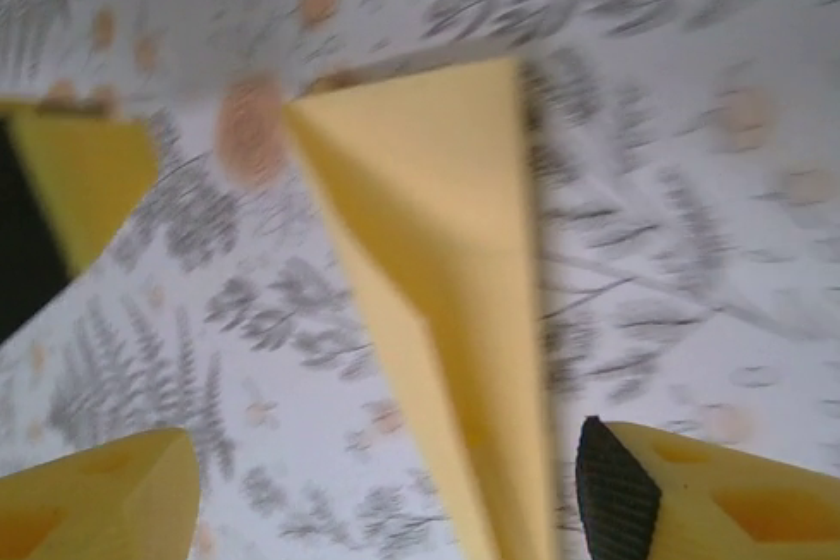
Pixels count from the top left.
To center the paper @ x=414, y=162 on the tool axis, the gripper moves 0.3 inches to the right and 0.1 inches up.
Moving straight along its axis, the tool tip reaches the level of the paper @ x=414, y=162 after 4.2 inches.
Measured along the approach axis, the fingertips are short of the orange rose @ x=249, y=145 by 6.4 inches.
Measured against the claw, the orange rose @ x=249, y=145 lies left.
